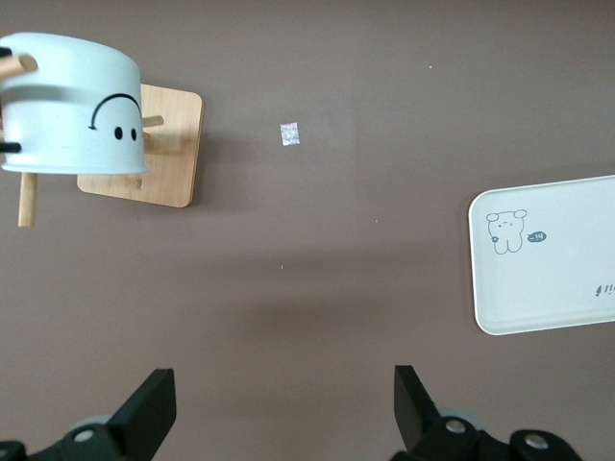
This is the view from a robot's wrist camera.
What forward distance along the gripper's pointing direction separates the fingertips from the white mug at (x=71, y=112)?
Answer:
approx. 0.084m
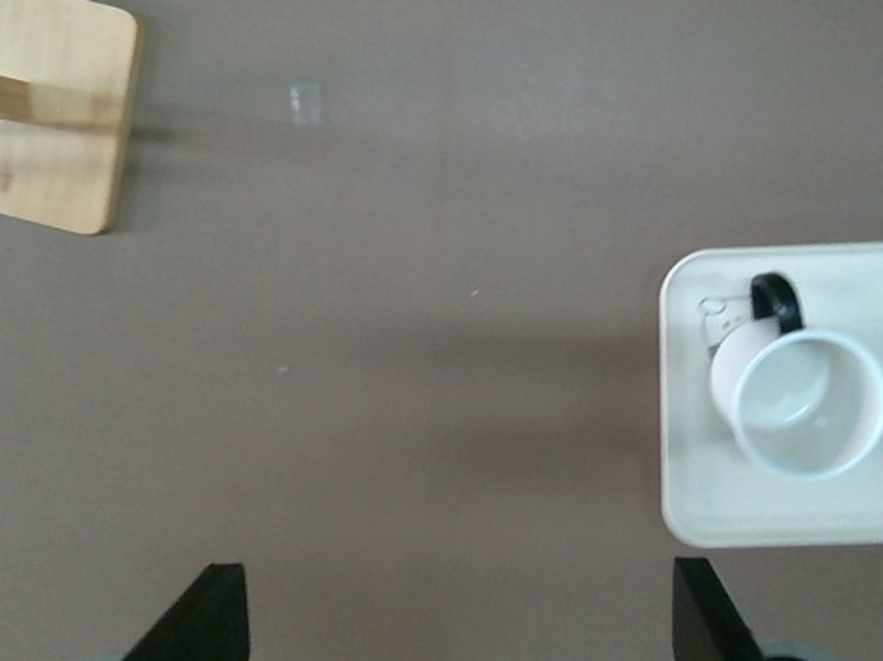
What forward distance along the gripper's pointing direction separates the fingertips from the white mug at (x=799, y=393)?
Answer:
approx. 0.350m
